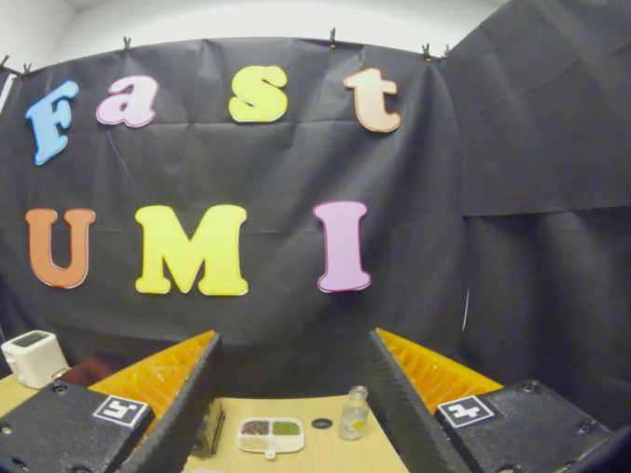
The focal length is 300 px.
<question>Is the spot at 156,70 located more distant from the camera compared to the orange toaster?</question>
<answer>no orange toaster in view</answer>
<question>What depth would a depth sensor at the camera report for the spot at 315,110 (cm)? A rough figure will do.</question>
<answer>90cm</answer>
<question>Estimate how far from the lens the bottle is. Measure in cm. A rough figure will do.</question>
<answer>54cm</answer>
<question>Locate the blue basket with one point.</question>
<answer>not in frame</answer>
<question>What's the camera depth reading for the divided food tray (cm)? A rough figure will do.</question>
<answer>58cm</answer>
